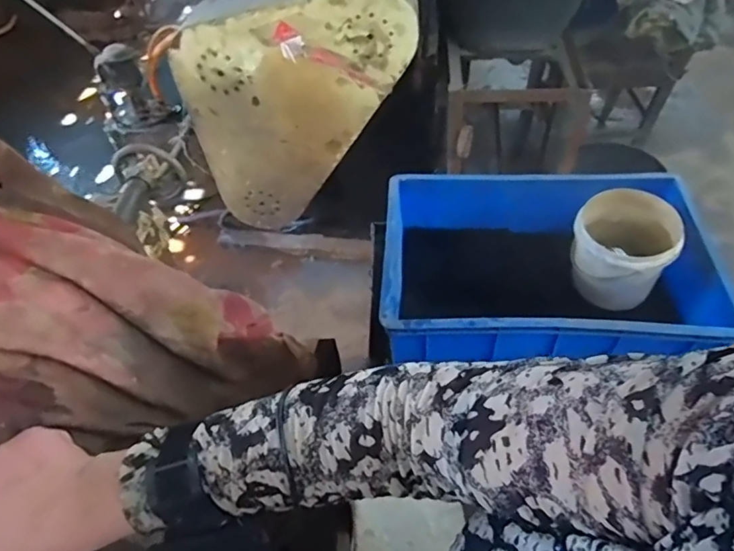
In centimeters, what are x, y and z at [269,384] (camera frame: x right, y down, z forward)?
(-13.2, 14.9, 71.5)

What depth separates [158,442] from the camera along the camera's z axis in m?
0.352

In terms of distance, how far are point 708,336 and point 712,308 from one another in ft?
0.369

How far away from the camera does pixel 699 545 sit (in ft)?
0.598

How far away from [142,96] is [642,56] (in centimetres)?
178.5

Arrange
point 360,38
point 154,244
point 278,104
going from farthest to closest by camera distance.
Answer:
1. point 278,104
2. point 360,38
3. point 154,244

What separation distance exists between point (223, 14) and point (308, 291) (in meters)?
0.956

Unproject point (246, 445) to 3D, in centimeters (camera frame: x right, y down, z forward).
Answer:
(-7.5, 10.7, 33.1)

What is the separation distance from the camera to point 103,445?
1.655 feet

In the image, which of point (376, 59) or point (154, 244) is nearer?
point (154, 244)

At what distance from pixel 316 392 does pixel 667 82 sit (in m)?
2.077

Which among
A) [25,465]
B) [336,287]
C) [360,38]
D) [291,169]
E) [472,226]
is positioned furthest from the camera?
[336,287]

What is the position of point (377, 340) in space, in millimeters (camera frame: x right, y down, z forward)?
(19, 110, 876)

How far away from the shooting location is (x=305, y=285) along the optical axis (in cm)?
188.0

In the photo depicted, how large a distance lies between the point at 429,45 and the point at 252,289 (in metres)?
0.984

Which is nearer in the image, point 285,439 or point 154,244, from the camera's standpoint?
point 285,439

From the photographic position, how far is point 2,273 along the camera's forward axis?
19.24 inches

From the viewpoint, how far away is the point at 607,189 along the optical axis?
2.899ft

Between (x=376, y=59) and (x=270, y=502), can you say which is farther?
(x=376, y=59)

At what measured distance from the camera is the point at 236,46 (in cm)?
124.5

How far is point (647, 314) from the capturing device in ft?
3.134

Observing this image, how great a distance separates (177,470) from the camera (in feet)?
1.082

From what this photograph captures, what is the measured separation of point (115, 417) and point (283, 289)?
1.331 m
